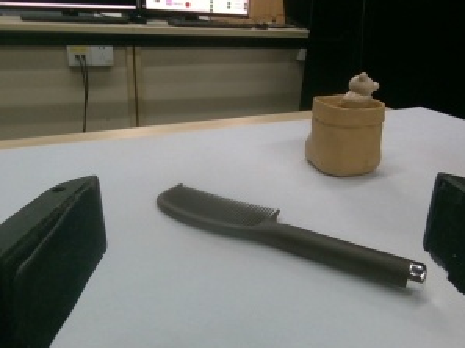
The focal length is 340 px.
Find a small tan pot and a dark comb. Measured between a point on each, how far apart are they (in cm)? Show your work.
Small tan pot: pixel (343, 140), depth ≈ 35.8 cm
Dark comb: pixel (282, 234), depth ≈ 25.3 cm
Offset across the image ≈ 11.2 cm
Depth offset = 35.8 - 25.3 = 10.5 cm
Distance = sqrt(offset across the image^2 + depth offset^2) = sqrt(11.2^2 + 10.5^2) = 15.4 cm
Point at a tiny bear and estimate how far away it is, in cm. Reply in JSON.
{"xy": [364, 88], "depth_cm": 38.0}
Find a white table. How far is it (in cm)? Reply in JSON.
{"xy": [157, 300], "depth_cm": 21.0}
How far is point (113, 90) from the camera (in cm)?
142.3
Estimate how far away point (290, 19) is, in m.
2.002
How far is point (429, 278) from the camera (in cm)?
24.1
